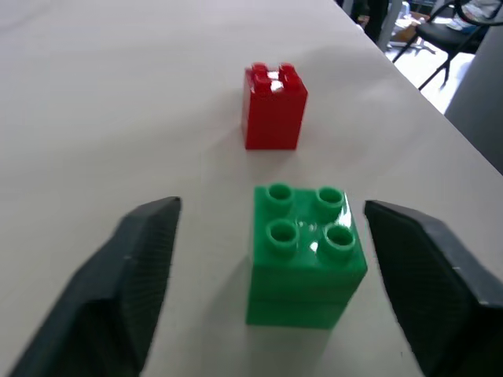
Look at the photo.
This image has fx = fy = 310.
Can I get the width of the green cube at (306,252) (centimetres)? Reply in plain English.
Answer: The true width of the green cube at (306,252) is 3.0 centimeters.
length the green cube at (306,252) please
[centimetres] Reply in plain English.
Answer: The longest side of the green cube at (306,252) is approximately 4.7 centimeters.
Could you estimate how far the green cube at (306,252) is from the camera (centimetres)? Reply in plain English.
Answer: The camera sees the green cube at (306,252) at a depth of 8.8 centimeters.
